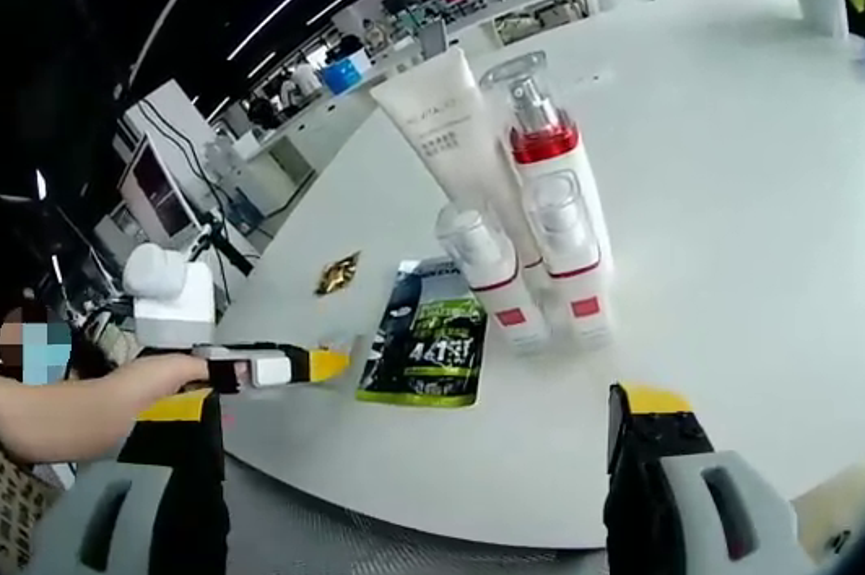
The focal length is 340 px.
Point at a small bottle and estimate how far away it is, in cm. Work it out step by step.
Pixel: (472, 237)
Opposite edges: (471, 290), (518, 260)
Size in the image = √((518 - 471)² + (290 - 260)²) = 56 px
Real size ≈ 2.9 cm
Distance = focal length · real size / size in the image = 340 · 2.9 / 56 = 17.6 cm
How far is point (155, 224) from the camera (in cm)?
66.5
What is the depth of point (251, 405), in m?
0.341
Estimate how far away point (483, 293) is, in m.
0.180
